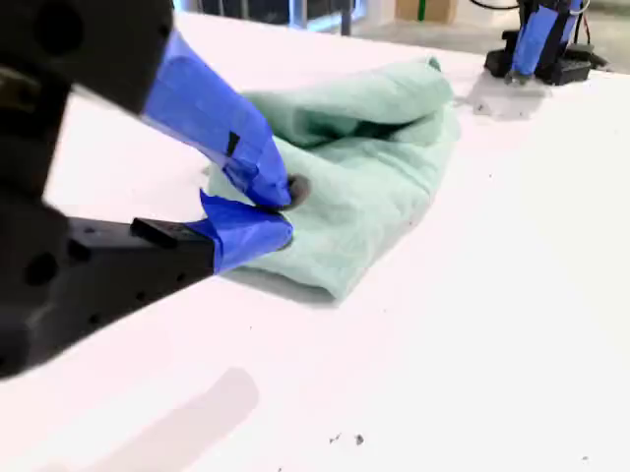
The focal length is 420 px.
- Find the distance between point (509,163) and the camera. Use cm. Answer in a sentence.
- In this image, the depth of point (509,163) is roughly 28.0 centimeters.
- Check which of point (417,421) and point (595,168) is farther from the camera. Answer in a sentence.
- Of point (417,421) and point (595,168), the one with the larger depth is point (595,168).
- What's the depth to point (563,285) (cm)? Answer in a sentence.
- From the viewpoint of this photo, point (563,285) is 18.7 centimeters away.
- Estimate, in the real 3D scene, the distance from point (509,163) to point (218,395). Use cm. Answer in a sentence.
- The straight-line distance between point (509,163) and point (218,395) is 23.3 centimeters.
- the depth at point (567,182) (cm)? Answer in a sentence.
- The photo places point (567,182) at a depth of 26.2 centimeters.
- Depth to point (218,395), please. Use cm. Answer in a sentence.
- The distance from the camera to point (218,395) is 13.7 centimeters.
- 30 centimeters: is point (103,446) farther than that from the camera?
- Nope
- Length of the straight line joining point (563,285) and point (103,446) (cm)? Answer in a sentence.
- The vector from point (563,285) to point (103,446) has a length of 18.1 centimeters.
